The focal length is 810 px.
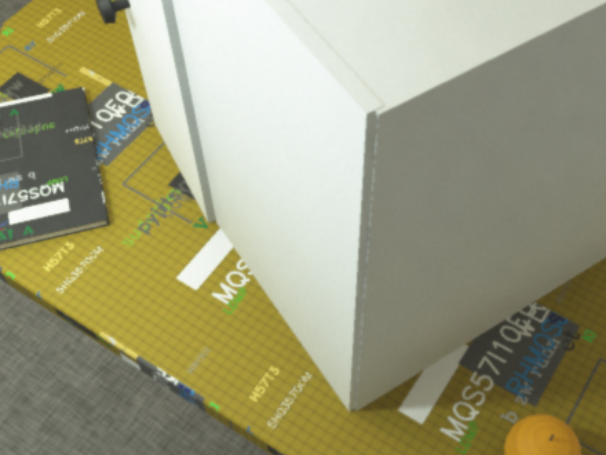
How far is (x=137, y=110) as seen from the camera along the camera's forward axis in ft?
3.21

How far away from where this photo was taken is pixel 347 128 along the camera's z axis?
17.92 inches

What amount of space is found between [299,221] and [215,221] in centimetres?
28.5

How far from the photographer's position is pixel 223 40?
576 millimetres

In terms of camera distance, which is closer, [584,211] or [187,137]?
[584,211]

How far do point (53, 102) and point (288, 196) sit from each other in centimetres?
47.8

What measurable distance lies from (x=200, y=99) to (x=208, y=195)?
158 mm

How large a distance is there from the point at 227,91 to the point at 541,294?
393 millimetres

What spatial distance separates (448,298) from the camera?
67.5cm

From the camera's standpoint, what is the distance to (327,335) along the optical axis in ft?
2.29

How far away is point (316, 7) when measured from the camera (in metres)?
0.47

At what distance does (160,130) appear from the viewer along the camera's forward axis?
0.94m

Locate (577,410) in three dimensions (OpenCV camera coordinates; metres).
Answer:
(0.258, 0.171, 0.749)

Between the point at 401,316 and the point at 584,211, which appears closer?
the point at 401,316

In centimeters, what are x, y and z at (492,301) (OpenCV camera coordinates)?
(17.5, 6.8, 74.4)

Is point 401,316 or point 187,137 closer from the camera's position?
point 401,316

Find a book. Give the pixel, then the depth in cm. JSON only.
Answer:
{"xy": [33, 171], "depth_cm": 91.6}

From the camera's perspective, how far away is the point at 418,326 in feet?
2.24
